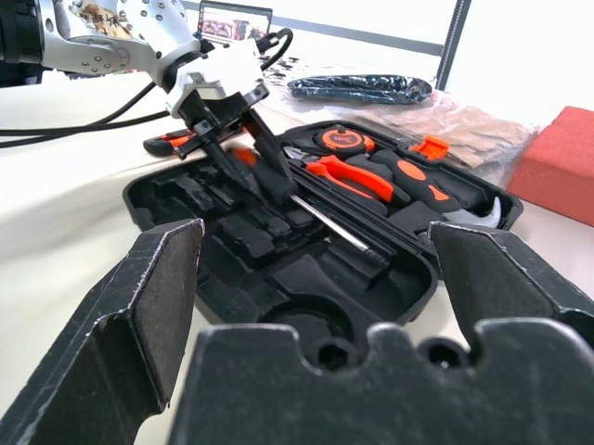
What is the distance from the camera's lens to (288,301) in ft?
0.808

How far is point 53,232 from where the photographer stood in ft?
1.102

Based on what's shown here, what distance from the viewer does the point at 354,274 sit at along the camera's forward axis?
0.913 ft

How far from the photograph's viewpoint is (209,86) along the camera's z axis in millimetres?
266

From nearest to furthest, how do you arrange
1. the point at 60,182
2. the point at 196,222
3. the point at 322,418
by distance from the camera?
the point at 322,418, the point at 196,222, the point at 60,182

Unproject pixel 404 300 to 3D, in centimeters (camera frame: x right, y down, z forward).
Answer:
(7.7, 5.8, 25.8)

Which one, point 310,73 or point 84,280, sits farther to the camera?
point 310,73

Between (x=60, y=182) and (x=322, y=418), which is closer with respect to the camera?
(x=322, y=418)

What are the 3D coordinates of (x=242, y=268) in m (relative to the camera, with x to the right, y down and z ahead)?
(-0.038, 0.038, 0.277)

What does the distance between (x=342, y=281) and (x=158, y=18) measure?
0.817 feet

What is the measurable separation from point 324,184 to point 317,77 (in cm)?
31.6

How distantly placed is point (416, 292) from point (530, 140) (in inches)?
14.78

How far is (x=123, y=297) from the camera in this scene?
0.199 feet

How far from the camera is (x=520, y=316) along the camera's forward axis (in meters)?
0.065

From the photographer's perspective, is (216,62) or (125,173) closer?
(216,62)

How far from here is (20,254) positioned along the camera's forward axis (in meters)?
0.310

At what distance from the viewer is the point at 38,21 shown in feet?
0.886

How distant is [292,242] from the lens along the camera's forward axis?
0.297 m

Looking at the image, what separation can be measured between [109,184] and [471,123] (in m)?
0.492

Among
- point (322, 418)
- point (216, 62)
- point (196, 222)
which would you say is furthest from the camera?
point (216, 62)

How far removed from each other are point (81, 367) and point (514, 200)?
38.2cm

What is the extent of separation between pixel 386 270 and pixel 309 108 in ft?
1.298

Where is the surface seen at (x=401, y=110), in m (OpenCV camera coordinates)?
(0.164, -0.162, 0.562)
